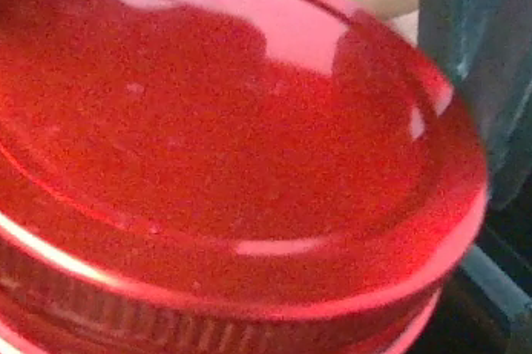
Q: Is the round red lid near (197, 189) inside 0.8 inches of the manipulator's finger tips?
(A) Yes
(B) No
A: (B) No
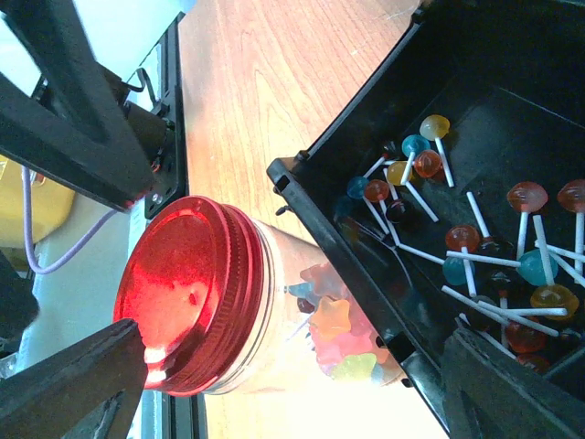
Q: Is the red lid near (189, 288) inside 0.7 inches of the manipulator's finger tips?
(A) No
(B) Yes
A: (A) No
